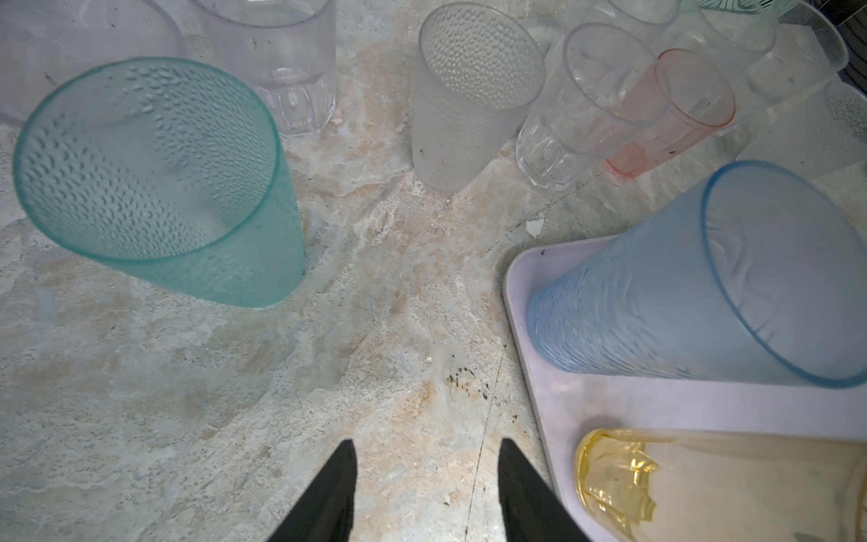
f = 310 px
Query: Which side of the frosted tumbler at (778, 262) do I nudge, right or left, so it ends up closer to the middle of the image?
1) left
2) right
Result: 2
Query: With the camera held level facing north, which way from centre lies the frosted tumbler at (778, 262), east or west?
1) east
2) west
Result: 1
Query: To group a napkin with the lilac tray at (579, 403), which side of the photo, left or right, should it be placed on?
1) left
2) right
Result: 2
